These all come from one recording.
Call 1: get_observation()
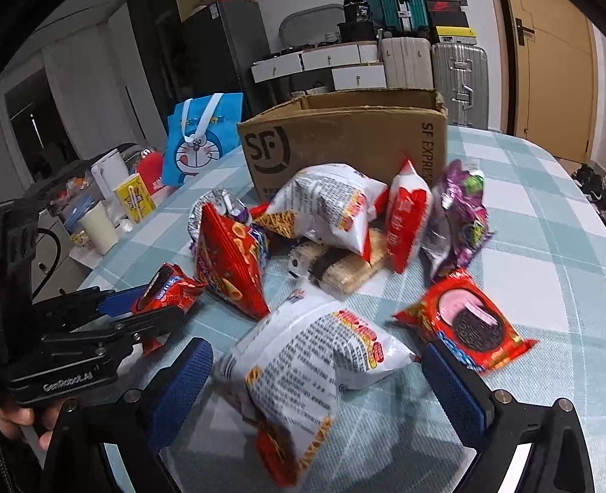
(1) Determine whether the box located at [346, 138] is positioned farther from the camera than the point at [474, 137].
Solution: No
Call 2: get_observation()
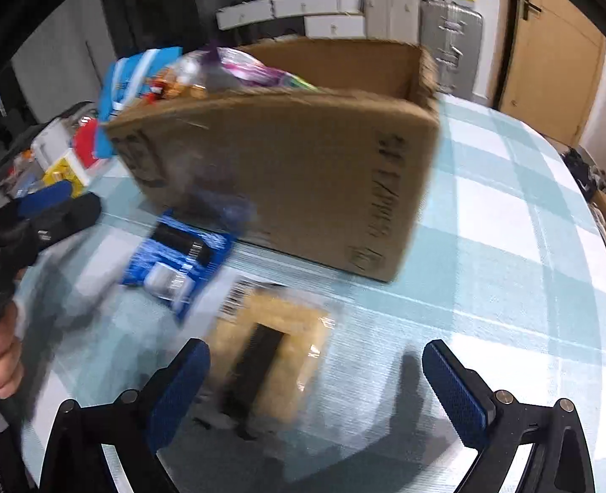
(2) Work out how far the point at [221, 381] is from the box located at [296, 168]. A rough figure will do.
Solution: Approx. 11cm
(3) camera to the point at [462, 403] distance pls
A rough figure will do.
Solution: Approx. 7cm
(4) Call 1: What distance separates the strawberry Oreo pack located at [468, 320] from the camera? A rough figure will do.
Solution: Approx. 12cm
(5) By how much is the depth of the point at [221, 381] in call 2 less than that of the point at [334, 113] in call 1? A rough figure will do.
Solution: 9cm
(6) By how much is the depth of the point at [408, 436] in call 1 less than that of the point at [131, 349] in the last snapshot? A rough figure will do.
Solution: 4cm
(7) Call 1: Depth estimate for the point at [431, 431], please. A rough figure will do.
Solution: Approx. 10cm
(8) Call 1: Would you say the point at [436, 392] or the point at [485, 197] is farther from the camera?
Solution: The point at [485, 197]
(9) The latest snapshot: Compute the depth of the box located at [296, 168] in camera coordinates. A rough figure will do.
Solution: Approx. 11cm
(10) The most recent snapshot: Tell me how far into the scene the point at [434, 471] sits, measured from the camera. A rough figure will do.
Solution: Approx. 8cm
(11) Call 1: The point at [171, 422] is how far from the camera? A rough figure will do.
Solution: Approx. 6cm
